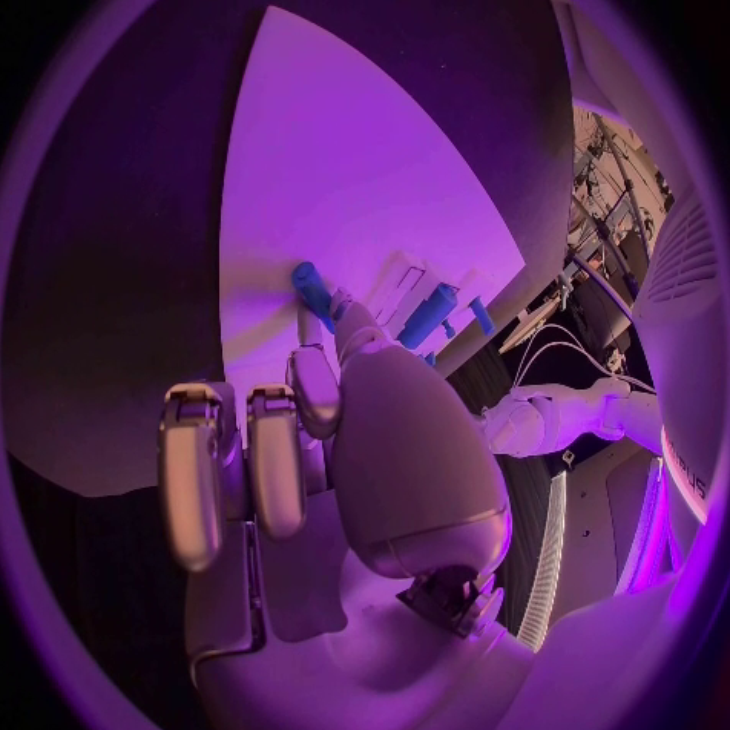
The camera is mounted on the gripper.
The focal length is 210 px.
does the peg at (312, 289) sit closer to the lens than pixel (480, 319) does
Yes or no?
Yes

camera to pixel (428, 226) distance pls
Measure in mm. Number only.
127

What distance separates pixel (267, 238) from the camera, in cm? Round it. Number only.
8

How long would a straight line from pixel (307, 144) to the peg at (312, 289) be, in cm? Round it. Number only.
6

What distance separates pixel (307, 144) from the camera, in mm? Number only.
62

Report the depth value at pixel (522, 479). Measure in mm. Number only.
1545

